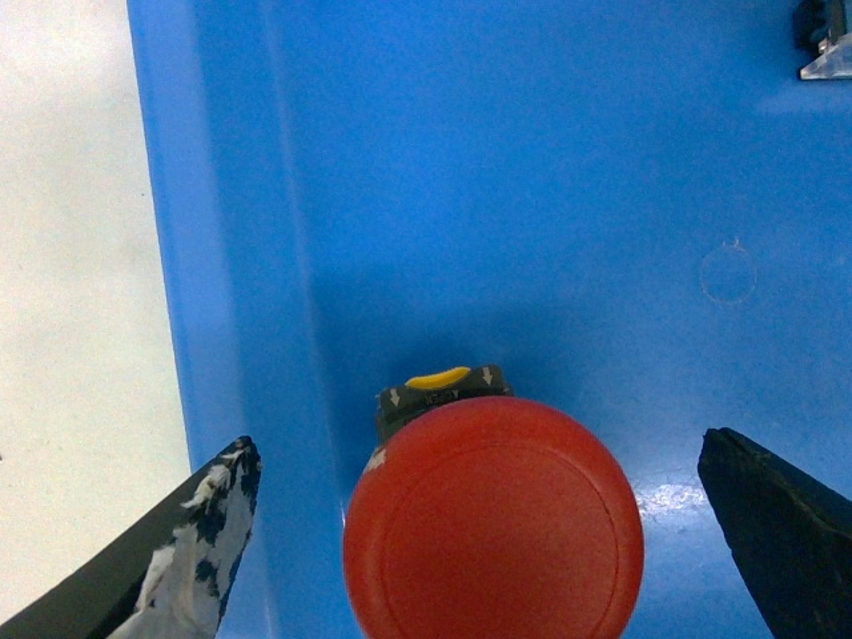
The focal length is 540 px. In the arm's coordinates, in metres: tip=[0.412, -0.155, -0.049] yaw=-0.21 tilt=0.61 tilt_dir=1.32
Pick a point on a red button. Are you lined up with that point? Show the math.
Red button: at (493, 521)
Where the gripper would land if lowered straight down: (487, 457)
Error right in the image ≈ -0.002 m
Error up in the image ≈ -0.006 m
Image right, in the arm's axes = (cos(yaw), sin(yaw)) = (cos(-0.21), sin(-0.21)) = (0.978, -0.208)
Image up, in the arm's axes = (-sin(yaw), cos(yaw)) = (0.208, 0.978)
Move = error right * image right + error up * image up = -0.002 * (0.978, -0.208) + (-0.006) * (0.208, 0.978) = (-0.003, -0.005) m
Target = tip + move = (0.412, -0.155) + (-0.003, -0.005) = (0.409, -0.160) m
Length of the move = sqrt((-0.003)^2 + (-0.005)^2) = 0.006 m
Lined up (within 0.02 m)? 0.006 < 0.02, so yes
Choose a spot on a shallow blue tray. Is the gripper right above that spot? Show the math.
Shallow blue tray: at (533, 200)
Where the gripper would land if lowered straight down: (487, 457)
Error right in the image ≈ 0.018 m
Error up in the image ≈ 0.060 m
Image right, in the arm's axes = (cos(yaw), sin(yaw)) = (cos(-0.21), sin(-0.21)) = (0.978, -0.208)
Image up, in the arm's axes = (-sin(yaw), cos(yaw)) = (0.208, 0.978)
Move = error right * image right + error up * image up = 0.018 * (0.978, -0.208) + 0.060 * (0.208, 0.978) = (0.030, 0.055) m
Target = tip + move = (0.412, -0.155) + (0.030, 0.055) = (0.442, -0.100) m
Length of the move = sqrt(0.030^2 + 0.055^2) = 0.063 m
Lined up (within 0.02 m)? 0.063 >= 0.02, so no
